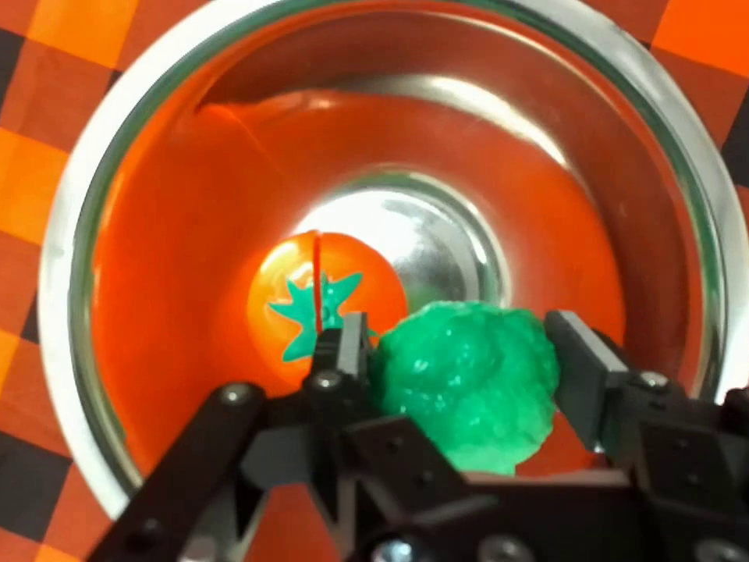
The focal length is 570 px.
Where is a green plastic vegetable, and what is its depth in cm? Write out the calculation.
Pixel: (469, 389)
Edge pixels: (378, 377), (553, 394)
Size in pixels = sqrt((553 - 378)^2 + (394 - 377)^2) = 176 px
Real size ≈ 4.5 cm
Distance from the camera = focal length * real size / size in pixels = 570 * 4.5 / 176 = 14.6 cm
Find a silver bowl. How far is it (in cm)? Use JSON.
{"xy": [733, 313], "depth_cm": 15.2}
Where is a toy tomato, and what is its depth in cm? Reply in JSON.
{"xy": [336, 293], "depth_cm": 21.0}
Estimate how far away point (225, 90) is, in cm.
18.2
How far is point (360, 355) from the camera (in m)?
0.138
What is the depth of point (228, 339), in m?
0.224
